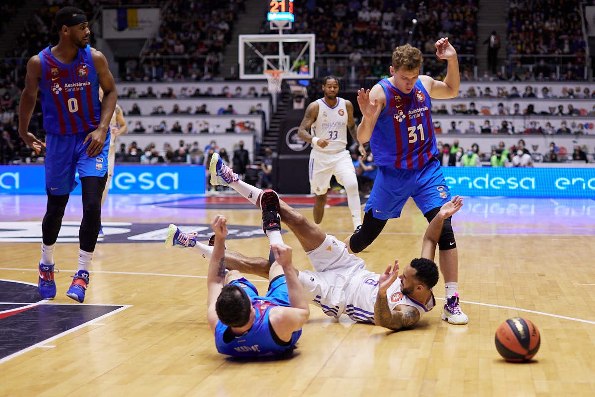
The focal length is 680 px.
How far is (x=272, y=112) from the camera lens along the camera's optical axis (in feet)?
92.3

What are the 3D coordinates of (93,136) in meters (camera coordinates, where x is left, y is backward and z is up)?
(1.71, -5.68, 0.52)

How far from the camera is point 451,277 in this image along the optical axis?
523 cm

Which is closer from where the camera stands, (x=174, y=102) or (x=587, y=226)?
(x=587, y=226)

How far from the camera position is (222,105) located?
2759 centimetres

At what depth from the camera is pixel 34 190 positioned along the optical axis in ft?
71.4

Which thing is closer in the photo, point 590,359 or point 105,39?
point 590,359

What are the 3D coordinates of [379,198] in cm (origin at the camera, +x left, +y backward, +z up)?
(-70, -579, 0)

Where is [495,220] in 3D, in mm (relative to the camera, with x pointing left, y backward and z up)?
(-3901, -13336, -426)

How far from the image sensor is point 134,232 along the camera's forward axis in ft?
35.8

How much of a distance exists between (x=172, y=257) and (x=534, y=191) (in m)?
15.1

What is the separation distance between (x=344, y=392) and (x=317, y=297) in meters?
1.52

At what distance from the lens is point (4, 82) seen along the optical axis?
29.1 meters

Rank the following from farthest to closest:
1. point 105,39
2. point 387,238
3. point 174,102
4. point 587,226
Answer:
point 105,39 > point 174,102 > point 587,226 > point 387,238

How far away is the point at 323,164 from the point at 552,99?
18.8m

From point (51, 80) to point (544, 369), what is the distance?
438cm

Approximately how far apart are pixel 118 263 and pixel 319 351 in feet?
13.7

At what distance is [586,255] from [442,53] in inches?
179

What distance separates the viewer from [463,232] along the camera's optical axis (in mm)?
11141

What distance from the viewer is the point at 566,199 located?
19.5 meters

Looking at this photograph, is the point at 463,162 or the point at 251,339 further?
the point at 463,162

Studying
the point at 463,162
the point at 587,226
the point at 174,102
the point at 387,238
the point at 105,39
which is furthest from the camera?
the point at 105,39

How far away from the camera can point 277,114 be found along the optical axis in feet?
92.5
